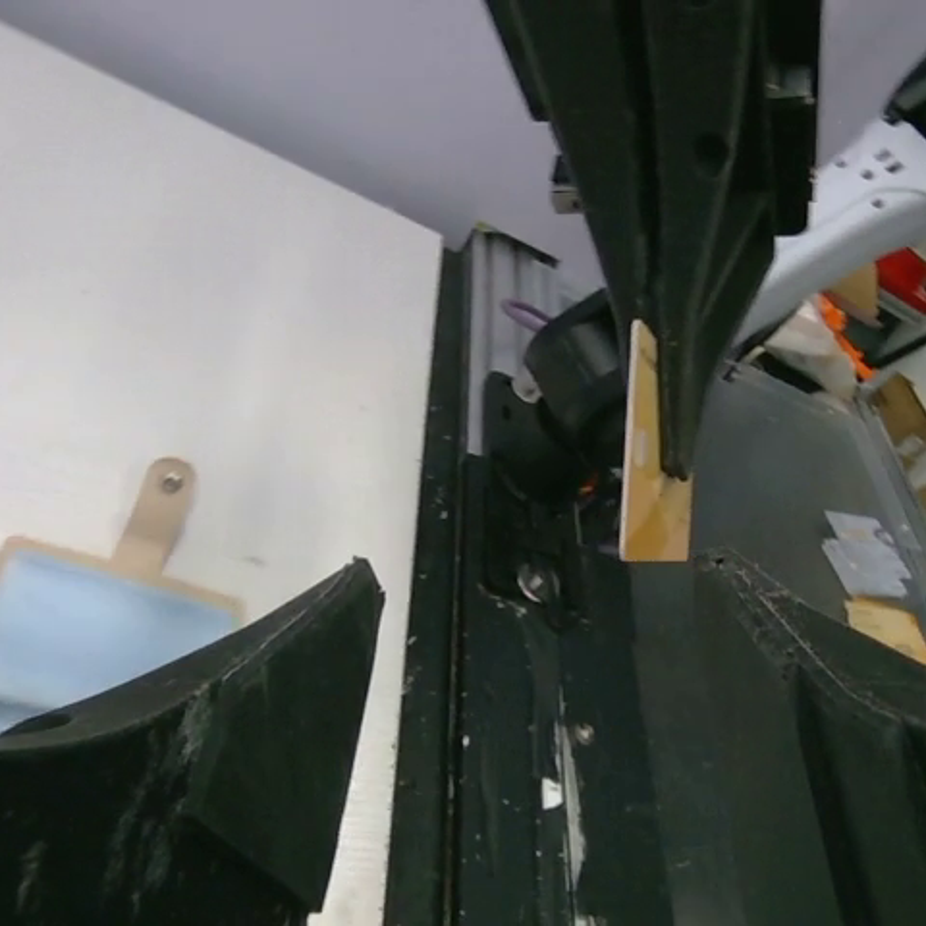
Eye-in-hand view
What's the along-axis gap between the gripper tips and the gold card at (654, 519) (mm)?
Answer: 34 mm.
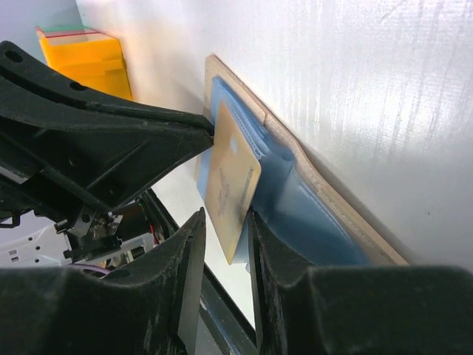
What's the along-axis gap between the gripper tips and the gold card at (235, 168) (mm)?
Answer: 17 mm.
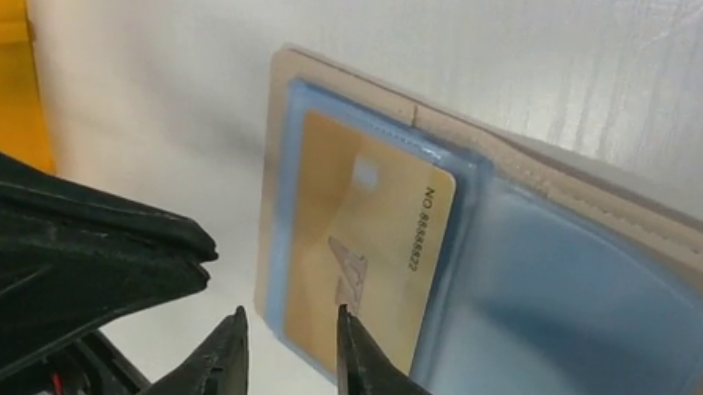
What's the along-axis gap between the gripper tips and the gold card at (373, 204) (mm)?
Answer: 40 mm.
